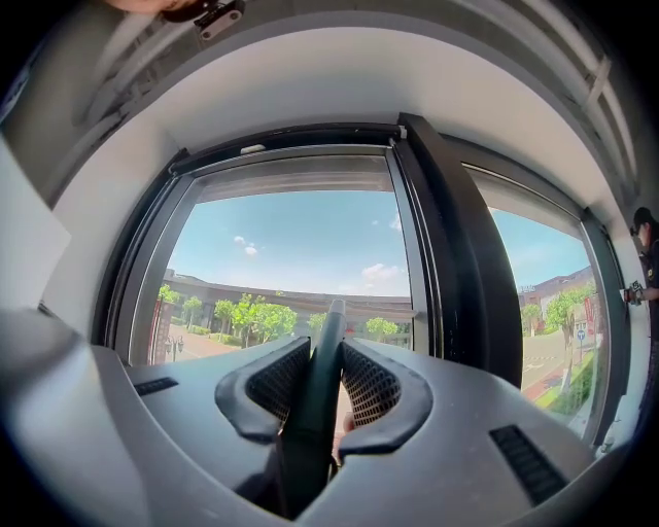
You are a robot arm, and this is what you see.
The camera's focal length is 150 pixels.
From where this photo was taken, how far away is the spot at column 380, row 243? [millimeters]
Maybe 324 mm.
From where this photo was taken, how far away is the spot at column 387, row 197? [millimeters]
Maybe 367 mm.
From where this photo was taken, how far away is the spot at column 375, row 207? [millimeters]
Maybe 362 mm.
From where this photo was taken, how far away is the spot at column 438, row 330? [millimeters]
Maybe 171 mm.
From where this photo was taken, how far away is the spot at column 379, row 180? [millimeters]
Maybe 393 mm.
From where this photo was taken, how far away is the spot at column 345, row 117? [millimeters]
Maybe 399 mm.
